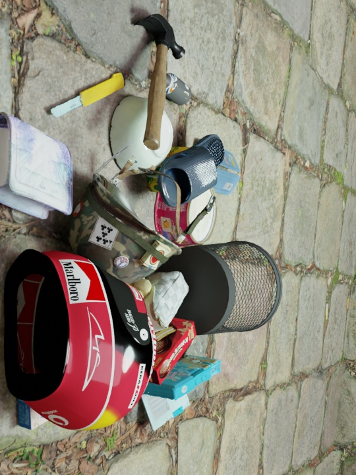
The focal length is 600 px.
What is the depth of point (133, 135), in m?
1.141
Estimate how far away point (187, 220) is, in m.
1.311
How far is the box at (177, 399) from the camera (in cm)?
139.0
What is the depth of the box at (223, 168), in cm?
148.9
